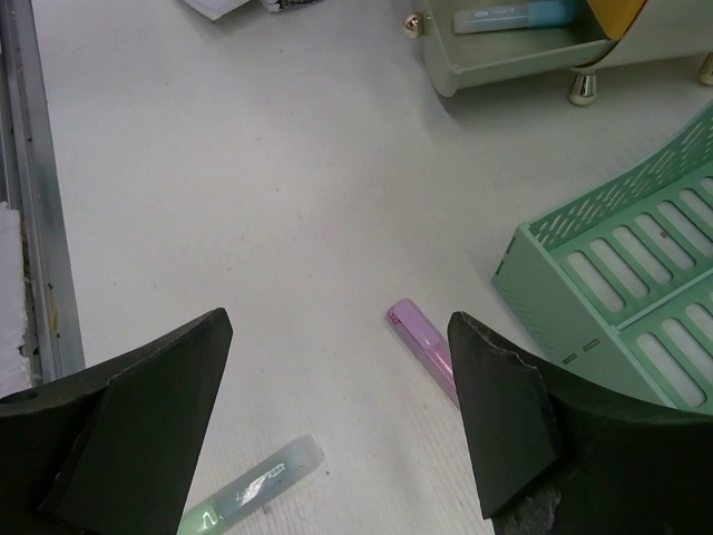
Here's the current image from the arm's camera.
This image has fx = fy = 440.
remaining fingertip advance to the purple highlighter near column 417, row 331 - 9.2 centimetres
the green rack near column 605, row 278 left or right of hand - right
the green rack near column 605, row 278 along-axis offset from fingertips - 13.4 centimetres
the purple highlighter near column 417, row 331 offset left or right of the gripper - right 5.1 centimetres
